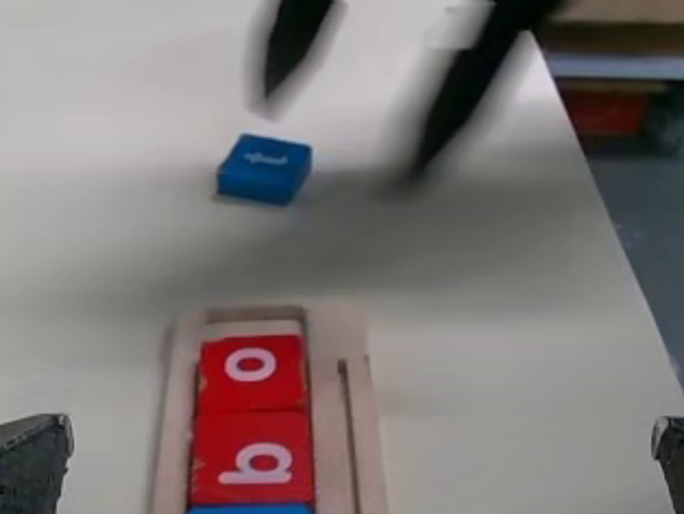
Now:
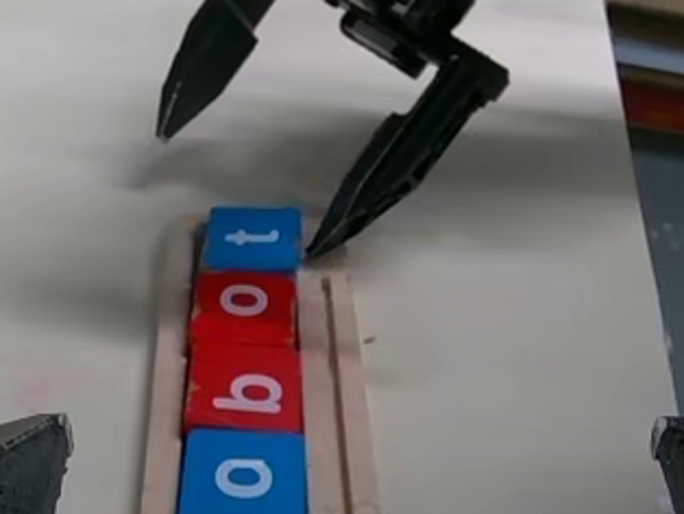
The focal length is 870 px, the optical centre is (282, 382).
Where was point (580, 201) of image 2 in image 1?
[540, 211]
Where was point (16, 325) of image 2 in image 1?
out of view
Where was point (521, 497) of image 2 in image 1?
out of view
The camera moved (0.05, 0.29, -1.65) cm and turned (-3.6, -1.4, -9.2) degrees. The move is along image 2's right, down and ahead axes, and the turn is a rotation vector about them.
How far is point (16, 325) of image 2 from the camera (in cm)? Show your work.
Same point in image 1: out of view, so can't triangulate
Depth by eye ≈ 26.4 cm
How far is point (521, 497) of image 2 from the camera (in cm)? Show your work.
Same point in image 1: out of view, so can't triangulate
Depth by eye ≈ 23.6 cm
